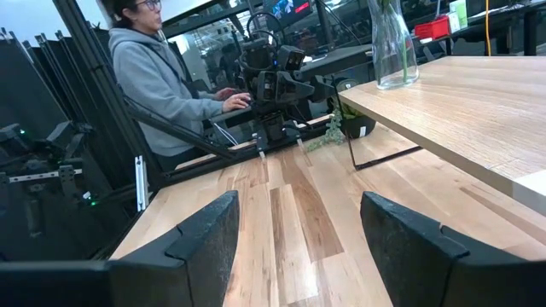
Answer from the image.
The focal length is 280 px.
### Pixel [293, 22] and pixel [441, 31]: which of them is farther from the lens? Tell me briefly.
Pixel [441, 31], I'd say.

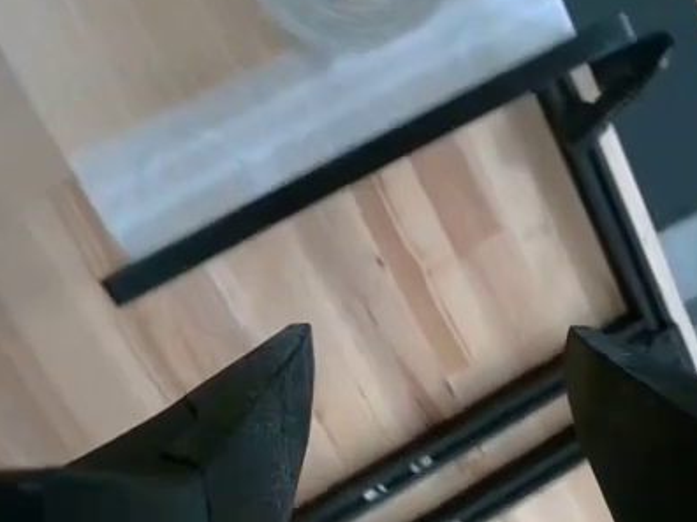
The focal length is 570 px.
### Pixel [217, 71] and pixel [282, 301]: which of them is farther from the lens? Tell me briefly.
Pixel [282, 301], I'd say.

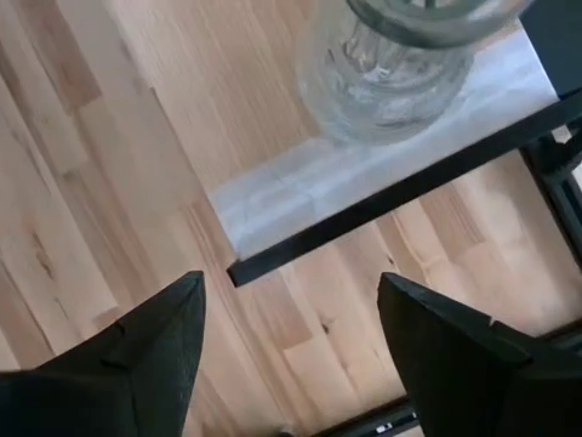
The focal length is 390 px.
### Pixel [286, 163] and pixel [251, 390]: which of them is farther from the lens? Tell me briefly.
Pixel [251, 390], I'd say.

